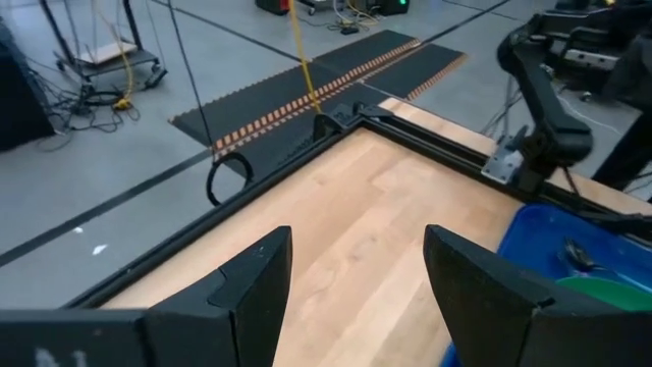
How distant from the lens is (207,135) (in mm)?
2055

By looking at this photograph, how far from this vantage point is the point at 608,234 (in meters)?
0.548

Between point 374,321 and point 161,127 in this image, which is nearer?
point 374,321

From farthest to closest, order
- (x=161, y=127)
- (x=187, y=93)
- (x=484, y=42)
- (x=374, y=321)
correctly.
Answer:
(x=484, y=42) → (x=187, y=93) → (x=161, y=127) → (x=374, y=321)

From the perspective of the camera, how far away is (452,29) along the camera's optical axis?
4115 mm

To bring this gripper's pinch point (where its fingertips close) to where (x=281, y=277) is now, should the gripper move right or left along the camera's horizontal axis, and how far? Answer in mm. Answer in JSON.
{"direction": "left", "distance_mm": 23}

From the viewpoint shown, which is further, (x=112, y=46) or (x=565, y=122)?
(x=112, y=46)

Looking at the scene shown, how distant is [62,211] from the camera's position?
1586 millimetres

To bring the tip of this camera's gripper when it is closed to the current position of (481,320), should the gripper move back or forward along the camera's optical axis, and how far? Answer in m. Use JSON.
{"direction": "back", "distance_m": 0.037}

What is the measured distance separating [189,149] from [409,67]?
85.46 inches

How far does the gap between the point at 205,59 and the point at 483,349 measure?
3.308 metres

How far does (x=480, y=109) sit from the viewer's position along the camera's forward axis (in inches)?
104.21

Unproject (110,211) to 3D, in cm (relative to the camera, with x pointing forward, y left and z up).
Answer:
(160.3, 107.0, -12.3)

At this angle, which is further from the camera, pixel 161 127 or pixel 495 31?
pixel 495 31

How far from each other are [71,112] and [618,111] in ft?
13.814

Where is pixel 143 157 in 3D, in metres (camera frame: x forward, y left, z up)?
(1.916, 1.085, 0.169)

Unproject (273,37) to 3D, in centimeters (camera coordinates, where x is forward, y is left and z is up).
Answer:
(347.8, 58.3, 158.0)

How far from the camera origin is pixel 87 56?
2454mm

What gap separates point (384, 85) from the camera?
2822 mm

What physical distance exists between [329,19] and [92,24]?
8.122 ft

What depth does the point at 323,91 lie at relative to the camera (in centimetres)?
266.2

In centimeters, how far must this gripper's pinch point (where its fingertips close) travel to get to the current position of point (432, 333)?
37.2

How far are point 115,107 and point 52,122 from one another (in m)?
0.372

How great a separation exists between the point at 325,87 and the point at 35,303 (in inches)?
87.51

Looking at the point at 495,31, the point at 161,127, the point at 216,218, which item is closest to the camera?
the point at 216,218

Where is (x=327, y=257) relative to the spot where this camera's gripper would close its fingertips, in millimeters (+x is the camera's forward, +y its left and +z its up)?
(385, 12, -87)

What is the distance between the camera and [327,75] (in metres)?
2.878
